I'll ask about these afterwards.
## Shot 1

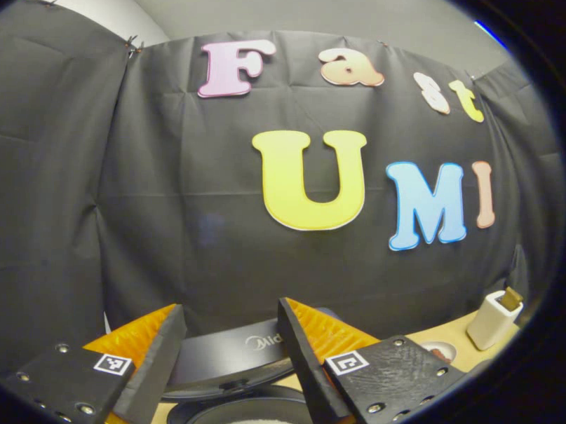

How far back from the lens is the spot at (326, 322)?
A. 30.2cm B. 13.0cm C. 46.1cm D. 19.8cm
B.
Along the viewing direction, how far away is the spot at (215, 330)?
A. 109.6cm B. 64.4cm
B.
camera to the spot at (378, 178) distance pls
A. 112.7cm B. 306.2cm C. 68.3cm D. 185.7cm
C.
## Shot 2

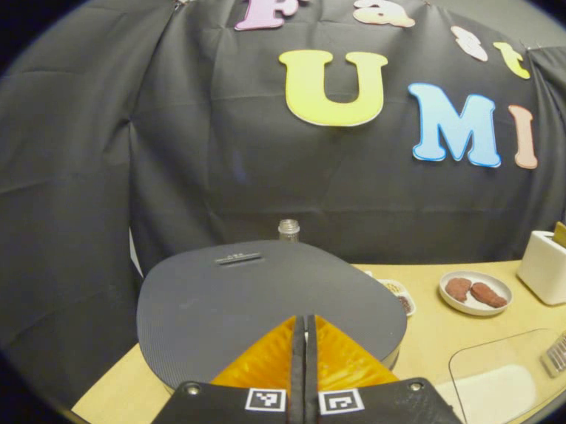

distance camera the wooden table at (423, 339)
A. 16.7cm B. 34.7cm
B.
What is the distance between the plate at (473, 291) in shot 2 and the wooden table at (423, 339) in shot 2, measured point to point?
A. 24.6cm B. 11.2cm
A.
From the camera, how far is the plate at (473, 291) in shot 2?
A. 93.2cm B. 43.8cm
B.
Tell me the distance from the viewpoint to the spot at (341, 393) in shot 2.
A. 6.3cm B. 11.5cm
A.
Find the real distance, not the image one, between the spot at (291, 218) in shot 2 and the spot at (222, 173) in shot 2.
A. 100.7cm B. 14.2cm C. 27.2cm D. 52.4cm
C.
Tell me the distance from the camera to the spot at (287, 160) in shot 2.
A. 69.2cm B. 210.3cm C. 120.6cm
A.
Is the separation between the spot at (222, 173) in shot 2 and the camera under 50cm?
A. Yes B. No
B.
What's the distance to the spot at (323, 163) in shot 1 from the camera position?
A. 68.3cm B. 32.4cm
A.
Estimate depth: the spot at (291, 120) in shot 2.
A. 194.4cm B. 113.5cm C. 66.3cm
C.
